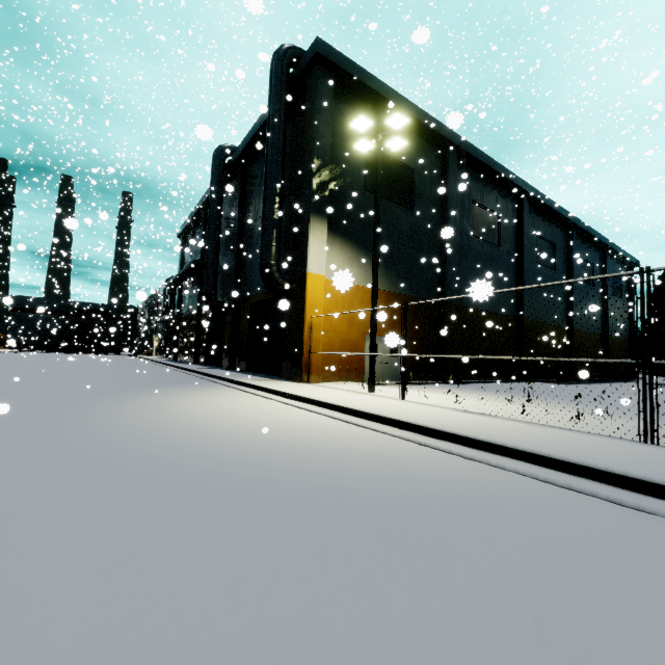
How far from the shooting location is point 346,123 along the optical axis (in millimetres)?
17203

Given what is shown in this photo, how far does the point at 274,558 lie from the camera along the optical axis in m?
2.46

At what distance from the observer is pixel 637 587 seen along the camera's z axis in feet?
7.54

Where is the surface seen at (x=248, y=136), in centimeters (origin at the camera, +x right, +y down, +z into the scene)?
(-546, -1279, 2172)

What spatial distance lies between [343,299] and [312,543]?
47.3 ft

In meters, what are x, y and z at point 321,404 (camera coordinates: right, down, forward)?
(-0.30, 2.01, 9.24)

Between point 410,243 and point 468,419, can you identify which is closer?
point 468,419

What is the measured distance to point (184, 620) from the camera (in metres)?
1.87

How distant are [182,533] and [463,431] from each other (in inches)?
183

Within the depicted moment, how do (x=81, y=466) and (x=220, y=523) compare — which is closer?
(x=220, y=523)

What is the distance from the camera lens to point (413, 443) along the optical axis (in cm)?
602

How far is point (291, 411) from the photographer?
28.9 feet

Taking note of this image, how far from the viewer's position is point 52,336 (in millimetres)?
55844

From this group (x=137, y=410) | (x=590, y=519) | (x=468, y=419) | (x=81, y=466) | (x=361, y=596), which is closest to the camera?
(x=361, y=596)

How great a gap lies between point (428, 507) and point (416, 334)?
1693cm

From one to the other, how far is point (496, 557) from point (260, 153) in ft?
81.0

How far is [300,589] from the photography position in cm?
215

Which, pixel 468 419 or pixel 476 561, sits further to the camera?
pixel 468 419

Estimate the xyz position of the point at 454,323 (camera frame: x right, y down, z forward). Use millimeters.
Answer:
(8084, -585, 22016)

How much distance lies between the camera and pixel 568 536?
9.61 feet

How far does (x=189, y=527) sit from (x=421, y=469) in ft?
10.00

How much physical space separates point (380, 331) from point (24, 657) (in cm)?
1710

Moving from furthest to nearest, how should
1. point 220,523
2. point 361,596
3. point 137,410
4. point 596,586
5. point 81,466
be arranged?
point 137,410
point 81,466
point 220,523
point 596,586
point 361,596
